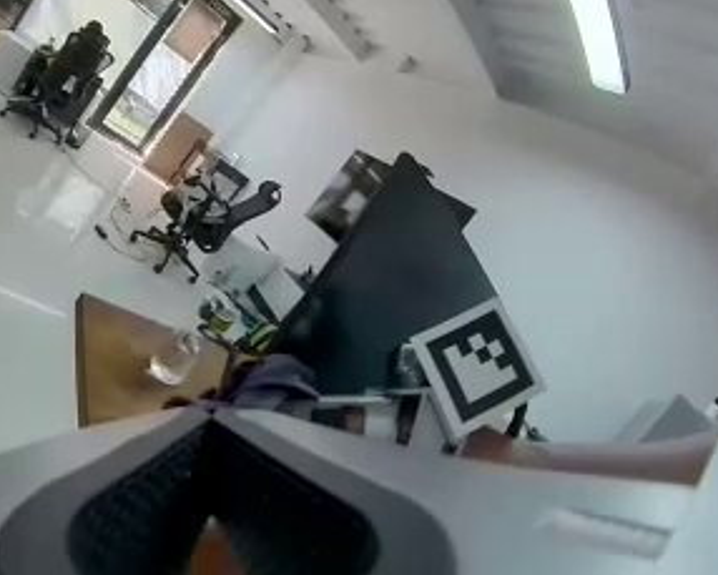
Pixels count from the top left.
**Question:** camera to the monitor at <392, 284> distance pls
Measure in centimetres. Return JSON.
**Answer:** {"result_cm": 35.1}

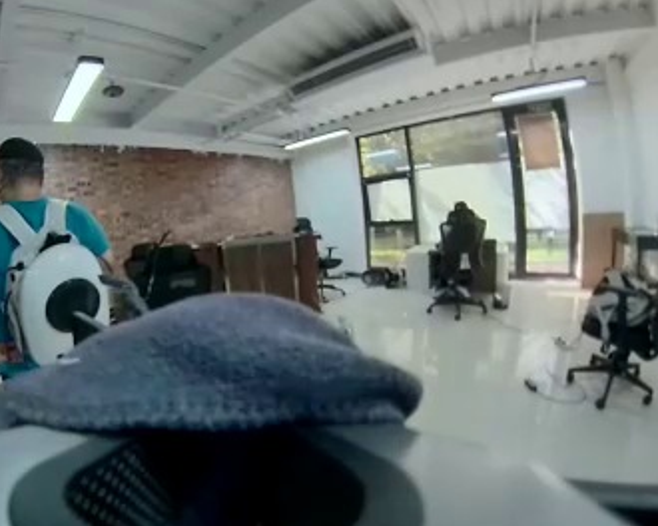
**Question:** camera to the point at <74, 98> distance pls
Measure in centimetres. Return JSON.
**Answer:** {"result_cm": 159.2}

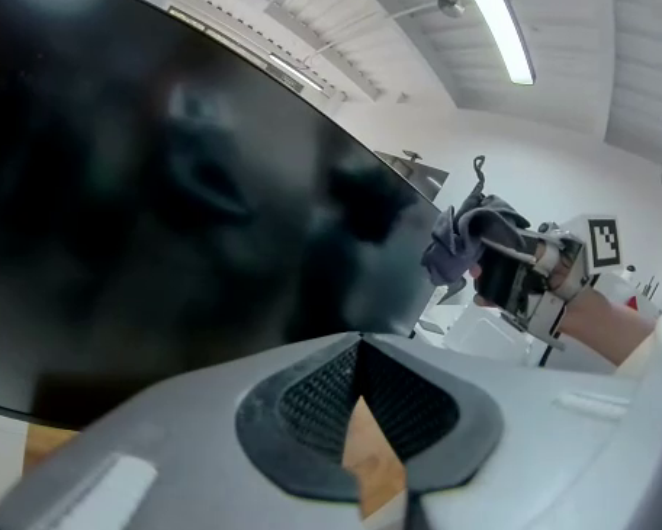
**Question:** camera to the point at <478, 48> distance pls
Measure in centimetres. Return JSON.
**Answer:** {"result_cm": 114.2}

